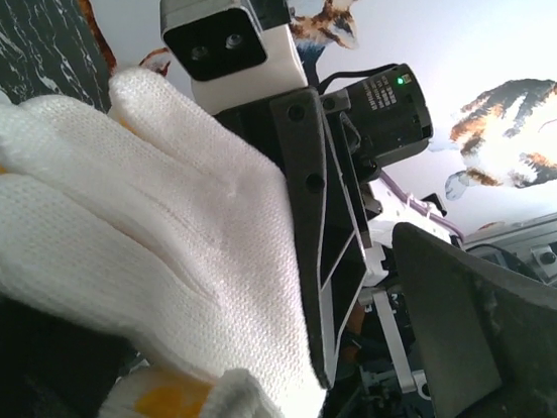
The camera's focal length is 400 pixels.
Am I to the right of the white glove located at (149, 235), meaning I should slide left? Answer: yes
